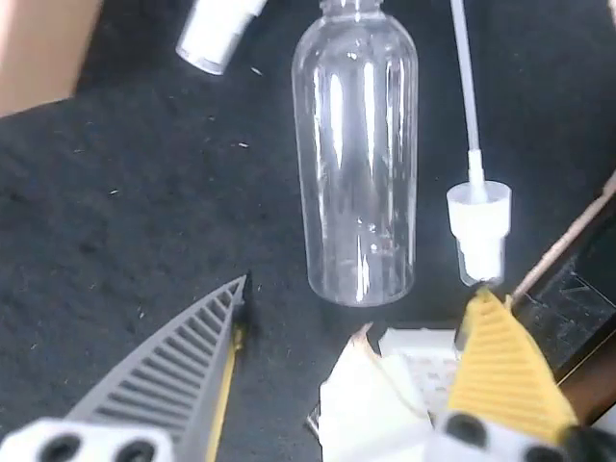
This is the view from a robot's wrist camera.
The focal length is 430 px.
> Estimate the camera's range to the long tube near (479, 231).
Approx. 15.6 centimetres
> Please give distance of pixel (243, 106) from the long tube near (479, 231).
Approx. 11.2 centimetres
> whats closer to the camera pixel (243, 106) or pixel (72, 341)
Pixel (243, 106)
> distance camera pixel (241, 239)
Approx. 20.6 centimetres
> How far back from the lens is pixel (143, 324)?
Approx. 22.7 centimetres
